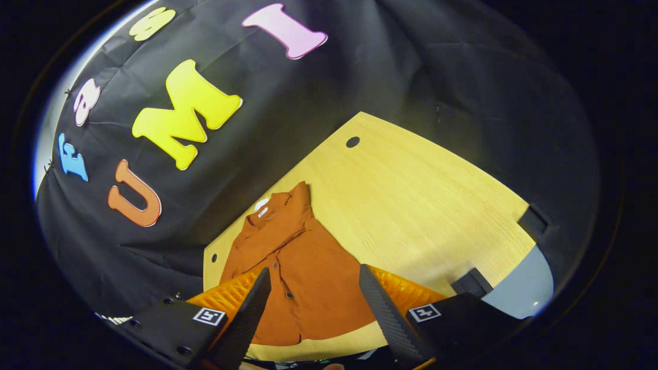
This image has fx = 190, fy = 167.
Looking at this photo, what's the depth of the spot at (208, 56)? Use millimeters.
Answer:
356 millimeters.
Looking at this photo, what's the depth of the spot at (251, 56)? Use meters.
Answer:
Close to 0.422 meters.
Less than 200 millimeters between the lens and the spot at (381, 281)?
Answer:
yes
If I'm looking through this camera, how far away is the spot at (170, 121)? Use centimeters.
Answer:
It's about 44.0 centimeters away.
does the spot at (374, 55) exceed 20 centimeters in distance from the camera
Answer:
yes
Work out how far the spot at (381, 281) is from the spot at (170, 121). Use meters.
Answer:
I get 0.733 meters.
